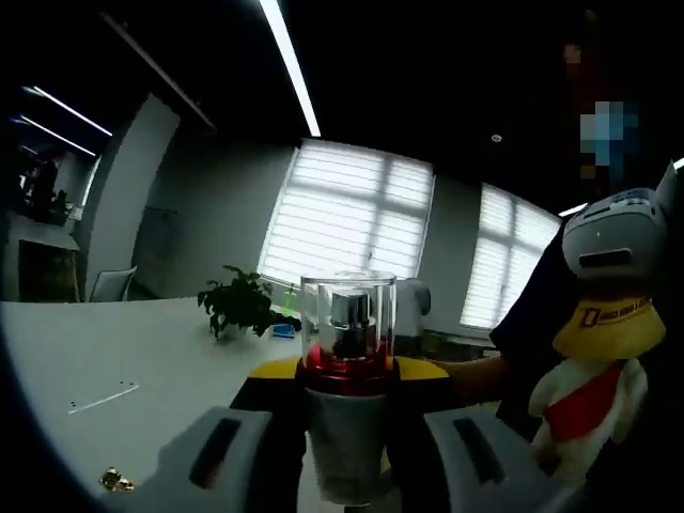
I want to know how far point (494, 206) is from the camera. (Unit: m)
2.50 metres

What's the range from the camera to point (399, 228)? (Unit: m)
2.54 metres

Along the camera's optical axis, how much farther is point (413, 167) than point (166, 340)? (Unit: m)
1.97 metres

